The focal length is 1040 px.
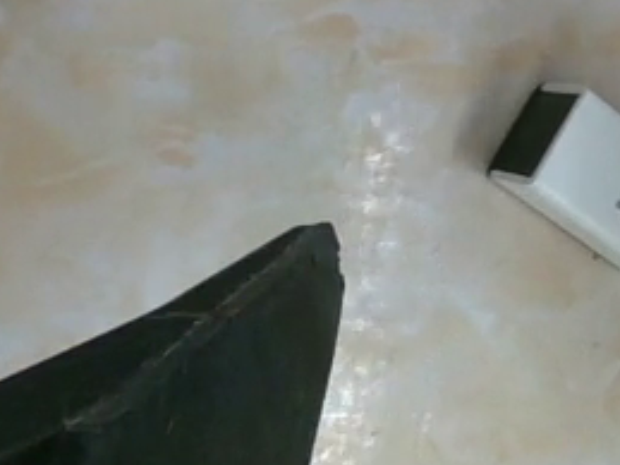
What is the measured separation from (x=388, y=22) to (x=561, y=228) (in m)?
0.074

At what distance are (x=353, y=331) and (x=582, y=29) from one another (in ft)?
0.324

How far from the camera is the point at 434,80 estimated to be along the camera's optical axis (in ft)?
0.842

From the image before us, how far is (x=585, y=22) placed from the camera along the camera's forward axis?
267 mm

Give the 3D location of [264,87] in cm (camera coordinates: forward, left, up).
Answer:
(24.5, 0.9, 3.3)

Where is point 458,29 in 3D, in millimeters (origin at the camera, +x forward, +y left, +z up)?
(256, -37, 50)

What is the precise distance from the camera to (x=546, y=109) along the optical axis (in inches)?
10.05

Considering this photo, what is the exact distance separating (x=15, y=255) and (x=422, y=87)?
96 mm

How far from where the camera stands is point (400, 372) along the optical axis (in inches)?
10.51

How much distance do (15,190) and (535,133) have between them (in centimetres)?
11.6

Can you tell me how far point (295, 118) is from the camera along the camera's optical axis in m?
0.248

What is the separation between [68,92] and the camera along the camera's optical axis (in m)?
0.233

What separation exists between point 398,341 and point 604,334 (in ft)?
0.204

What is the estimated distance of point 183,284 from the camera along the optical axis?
24.7 centimetres

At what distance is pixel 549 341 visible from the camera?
27.9cm

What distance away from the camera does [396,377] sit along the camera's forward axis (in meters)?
0.267

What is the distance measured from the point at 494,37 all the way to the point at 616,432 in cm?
11.9

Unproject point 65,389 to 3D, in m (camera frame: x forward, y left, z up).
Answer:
(0.099, 0.020, -0.013)
